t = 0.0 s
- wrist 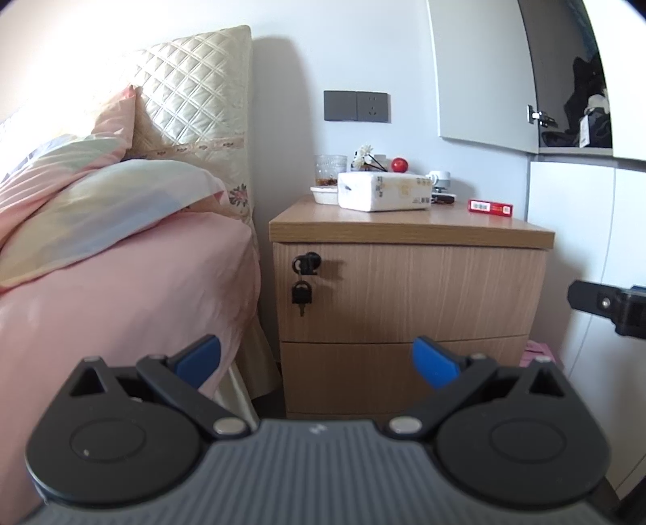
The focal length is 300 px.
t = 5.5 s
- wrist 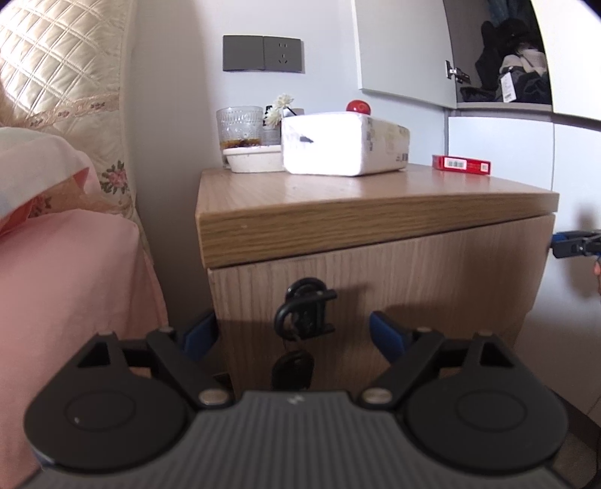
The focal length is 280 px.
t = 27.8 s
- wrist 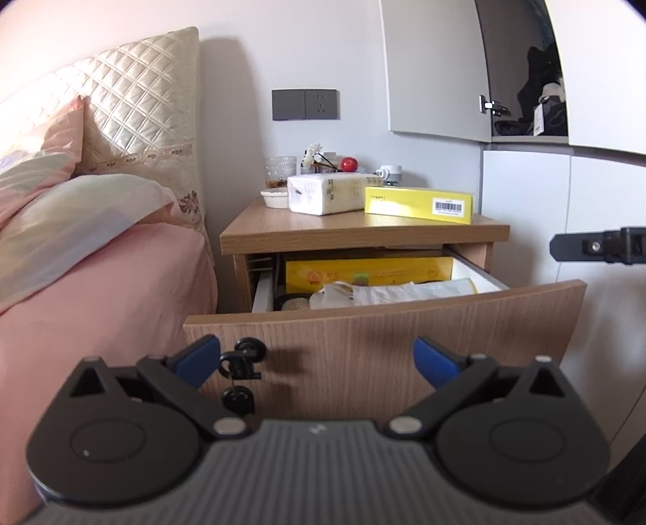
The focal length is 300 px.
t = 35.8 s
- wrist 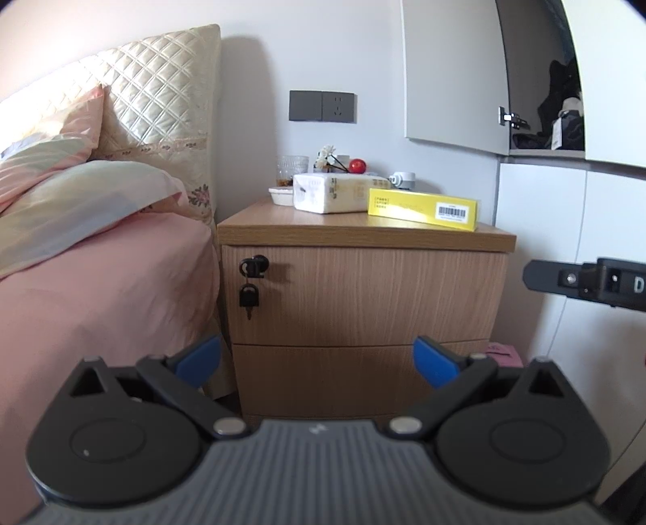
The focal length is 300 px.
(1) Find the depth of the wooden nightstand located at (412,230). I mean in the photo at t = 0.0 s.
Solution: 0.356 m
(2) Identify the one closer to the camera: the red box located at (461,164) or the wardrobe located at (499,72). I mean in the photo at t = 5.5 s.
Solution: The red box
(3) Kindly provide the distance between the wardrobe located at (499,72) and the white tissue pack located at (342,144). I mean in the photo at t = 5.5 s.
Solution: 0.875 m
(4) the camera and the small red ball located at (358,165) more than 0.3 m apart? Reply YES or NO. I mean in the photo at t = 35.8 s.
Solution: YES
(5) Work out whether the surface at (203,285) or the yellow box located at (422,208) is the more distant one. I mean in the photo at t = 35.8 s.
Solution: The surface at (203,285)
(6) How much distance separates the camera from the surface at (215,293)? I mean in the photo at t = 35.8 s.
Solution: 0.590 m
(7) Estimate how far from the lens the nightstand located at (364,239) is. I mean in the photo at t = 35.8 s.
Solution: 0.362 m
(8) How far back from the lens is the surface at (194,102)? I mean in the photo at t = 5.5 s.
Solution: 0.482 m
